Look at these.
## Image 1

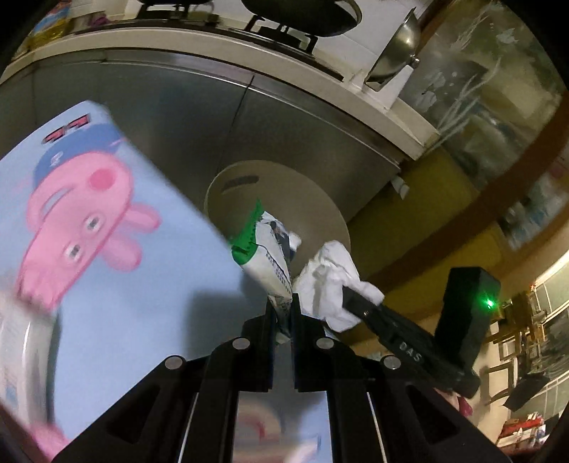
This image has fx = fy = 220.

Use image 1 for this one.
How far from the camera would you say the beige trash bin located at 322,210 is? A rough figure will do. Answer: Approximately 364 mm.
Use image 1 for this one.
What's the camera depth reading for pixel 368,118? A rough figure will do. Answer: Approximately 341 mm.
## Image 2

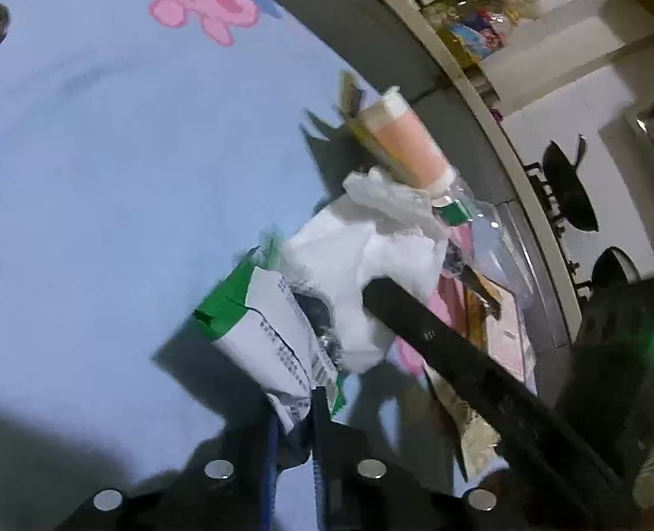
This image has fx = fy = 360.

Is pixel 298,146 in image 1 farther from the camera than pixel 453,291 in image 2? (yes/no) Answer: Yes.
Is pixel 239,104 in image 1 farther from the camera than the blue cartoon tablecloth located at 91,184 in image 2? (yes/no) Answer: Yes.
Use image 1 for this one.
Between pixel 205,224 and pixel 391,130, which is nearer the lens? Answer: Pixel 205,224.
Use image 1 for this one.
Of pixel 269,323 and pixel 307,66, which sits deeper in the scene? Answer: Pixel 307,66.
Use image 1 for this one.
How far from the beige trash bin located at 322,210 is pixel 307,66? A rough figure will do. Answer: Approximately 273 mm.
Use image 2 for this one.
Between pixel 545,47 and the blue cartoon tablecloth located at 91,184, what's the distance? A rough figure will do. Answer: Approximately 1623 mm.
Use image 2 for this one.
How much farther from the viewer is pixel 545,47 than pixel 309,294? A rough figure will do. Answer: Approximately 910 mm.
